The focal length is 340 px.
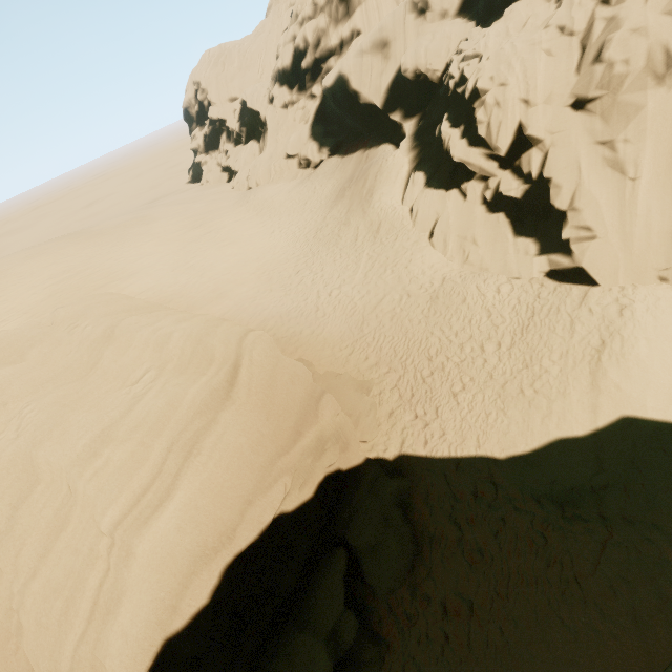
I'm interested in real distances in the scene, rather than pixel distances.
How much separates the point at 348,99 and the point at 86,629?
35.6 meters

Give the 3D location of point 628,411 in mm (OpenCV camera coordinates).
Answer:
(7792, 2000, 8953)

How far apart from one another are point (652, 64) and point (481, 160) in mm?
5957

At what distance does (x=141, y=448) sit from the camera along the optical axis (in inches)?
279

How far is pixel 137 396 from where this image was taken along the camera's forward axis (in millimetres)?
7895

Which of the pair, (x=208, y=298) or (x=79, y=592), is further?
(x=208, y=298)

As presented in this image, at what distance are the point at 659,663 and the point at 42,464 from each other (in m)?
12.0

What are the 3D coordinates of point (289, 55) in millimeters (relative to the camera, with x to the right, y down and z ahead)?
(-4963, -29833, 35688)

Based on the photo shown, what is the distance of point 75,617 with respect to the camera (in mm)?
5719

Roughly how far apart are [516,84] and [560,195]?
6.14 meters

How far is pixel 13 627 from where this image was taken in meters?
5.92

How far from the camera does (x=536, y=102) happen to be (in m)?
14.1

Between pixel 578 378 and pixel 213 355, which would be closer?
pixel 213 355

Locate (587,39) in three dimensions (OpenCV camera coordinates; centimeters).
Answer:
(995, -1173, 1329)

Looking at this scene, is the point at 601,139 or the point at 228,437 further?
the point at 601,139

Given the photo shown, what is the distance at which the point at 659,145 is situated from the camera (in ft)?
35.3

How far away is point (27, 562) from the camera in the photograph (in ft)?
20.0

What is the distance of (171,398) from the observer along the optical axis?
7.81 meters

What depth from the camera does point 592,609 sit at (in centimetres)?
677

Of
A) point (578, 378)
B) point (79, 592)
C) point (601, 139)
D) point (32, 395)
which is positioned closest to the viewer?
point (79, 592)

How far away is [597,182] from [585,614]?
495 inches

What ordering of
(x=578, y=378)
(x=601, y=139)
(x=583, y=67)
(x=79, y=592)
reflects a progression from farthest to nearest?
(x=583, y=67) → (x=601, y=139) → (x=578, y=378) → (x=79, y=592)

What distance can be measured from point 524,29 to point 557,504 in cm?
2066
